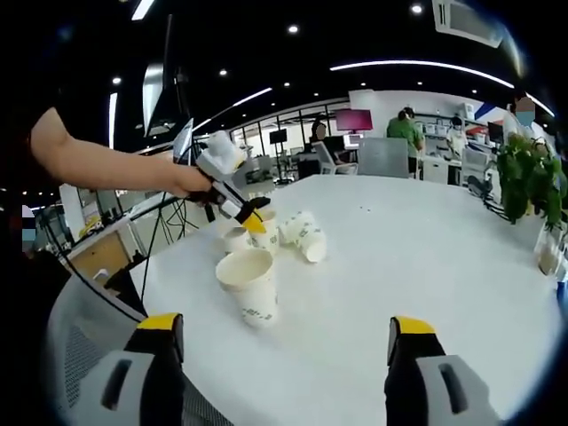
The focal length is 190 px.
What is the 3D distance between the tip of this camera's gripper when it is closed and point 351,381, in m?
0.127

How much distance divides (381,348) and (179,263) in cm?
47.9

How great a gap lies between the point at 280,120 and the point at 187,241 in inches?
231.46

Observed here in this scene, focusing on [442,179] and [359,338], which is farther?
[442,179]

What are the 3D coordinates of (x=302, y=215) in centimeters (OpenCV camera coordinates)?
(3.8, -2.9, 40.9)

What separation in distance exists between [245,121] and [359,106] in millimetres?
3624

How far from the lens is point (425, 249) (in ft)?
1.052

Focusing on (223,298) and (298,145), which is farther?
(298,145)

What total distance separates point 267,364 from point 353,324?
4.86 inches

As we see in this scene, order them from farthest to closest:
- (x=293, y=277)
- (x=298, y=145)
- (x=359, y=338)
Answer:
1. (x=298, y=145)
2. (x=293, y=277)
3. (x=359, y=338)

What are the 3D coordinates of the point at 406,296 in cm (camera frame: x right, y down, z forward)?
(18.9, 10.6, 23.1)

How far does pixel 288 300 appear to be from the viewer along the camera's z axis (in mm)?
280

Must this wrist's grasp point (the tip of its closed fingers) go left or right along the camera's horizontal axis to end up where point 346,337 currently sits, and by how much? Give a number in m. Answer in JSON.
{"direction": "right", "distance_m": 0.067}

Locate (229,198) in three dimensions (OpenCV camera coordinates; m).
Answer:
(-0.096, -0.052, 0.310)

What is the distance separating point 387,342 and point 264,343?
0.160 meters

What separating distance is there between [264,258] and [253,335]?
0.111 m

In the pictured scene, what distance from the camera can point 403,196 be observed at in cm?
63.8

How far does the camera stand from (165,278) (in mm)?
376

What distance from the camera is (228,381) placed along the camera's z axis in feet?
0.524

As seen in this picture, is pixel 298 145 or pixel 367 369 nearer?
pixel 367 369

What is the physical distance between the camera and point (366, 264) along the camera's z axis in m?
0.327

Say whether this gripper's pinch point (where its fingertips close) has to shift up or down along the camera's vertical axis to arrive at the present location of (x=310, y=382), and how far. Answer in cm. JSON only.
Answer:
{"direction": "down", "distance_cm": 11.4}

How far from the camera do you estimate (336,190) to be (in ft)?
2.704

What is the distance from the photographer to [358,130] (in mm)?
2597

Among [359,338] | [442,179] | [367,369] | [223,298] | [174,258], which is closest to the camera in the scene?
[367,369]

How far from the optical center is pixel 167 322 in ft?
0.259

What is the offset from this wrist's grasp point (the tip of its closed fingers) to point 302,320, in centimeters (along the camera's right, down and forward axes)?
(1.3, 7.4, 11.2)
